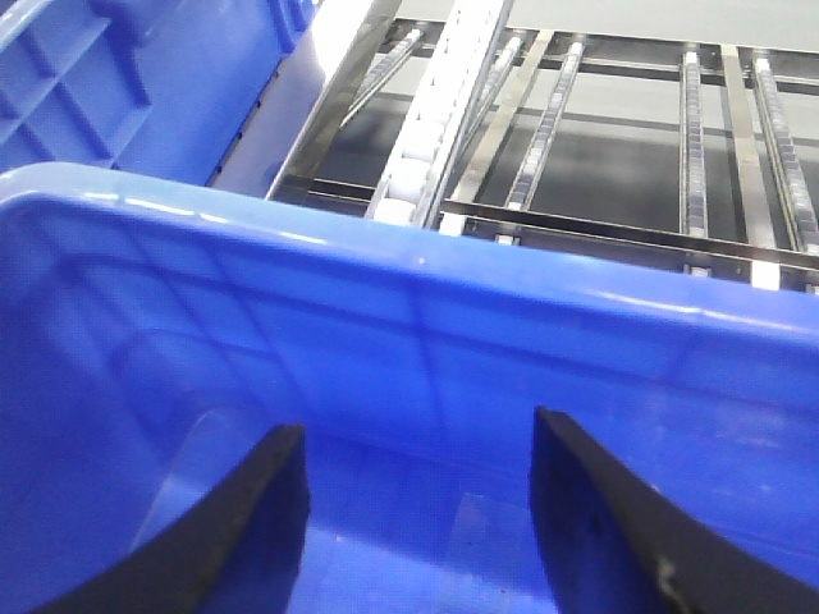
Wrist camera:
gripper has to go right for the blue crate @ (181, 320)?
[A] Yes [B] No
[B] No
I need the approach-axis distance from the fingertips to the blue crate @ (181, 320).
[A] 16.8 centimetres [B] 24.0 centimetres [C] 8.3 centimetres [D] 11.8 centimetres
[D] 11.8 centimetres
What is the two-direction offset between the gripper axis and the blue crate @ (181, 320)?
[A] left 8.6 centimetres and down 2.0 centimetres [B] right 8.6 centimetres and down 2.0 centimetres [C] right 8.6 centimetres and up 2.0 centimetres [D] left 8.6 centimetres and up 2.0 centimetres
[A] left 8.6 centimetres and down 2.0 centimetres
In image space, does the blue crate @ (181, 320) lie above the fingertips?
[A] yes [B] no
[A] yes
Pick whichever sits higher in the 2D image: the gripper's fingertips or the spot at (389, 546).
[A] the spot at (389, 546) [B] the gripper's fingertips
[B] the gripper's fingertips
